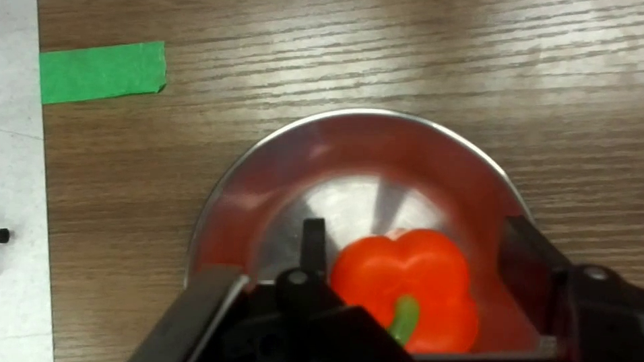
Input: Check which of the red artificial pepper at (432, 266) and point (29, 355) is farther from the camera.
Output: Point (29, 355).
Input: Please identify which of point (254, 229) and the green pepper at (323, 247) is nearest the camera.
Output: Green pepper not visible.
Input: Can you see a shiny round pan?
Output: Yes.
